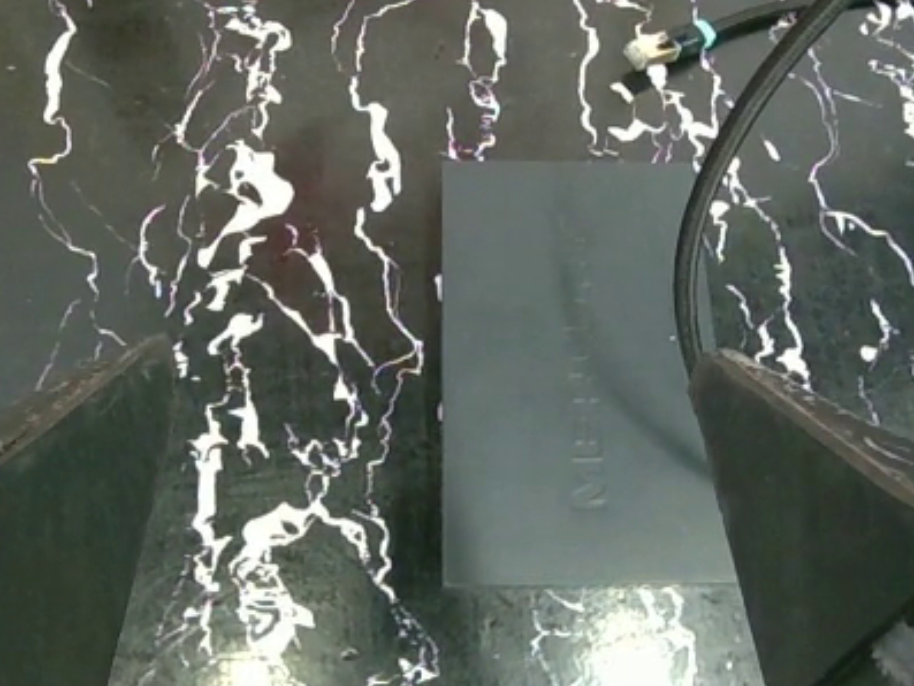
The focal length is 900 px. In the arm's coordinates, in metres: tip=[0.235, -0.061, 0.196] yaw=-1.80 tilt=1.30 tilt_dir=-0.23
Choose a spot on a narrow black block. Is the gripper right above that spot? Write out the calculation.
Narrow black block: at (579, 486)
Going straight down, the gripper lands at: (433, 532)
Gap right in the image ≈ 0.048 m
Gap up in the image ≈ 0.012 m
Image right, in the arm's axes = (cos(yaw), sin(yaw)) = (cos(-1.80), sin(-1.80)) = (-0.227, -0.974)
Image up, in the arm's axes = (-sin(yaw), cos(yaw)) = (0.974, -0.227)
Move = gap right * image right + gap up * image up = 0.048 * (-0.227, -0.974) + 0.012 * (0.974, -0.227) = (0.001, -0.049) m
New position = tip + move = (0.235, -0.061) + (0.001, -0.049) = (0.236, -0.110) m
Length of the move = sqrt(0.001^2 + (-0.049)^2) = 0.049 m
Lined up (within 0.02 m)? 0.049 >= 0.02, so no
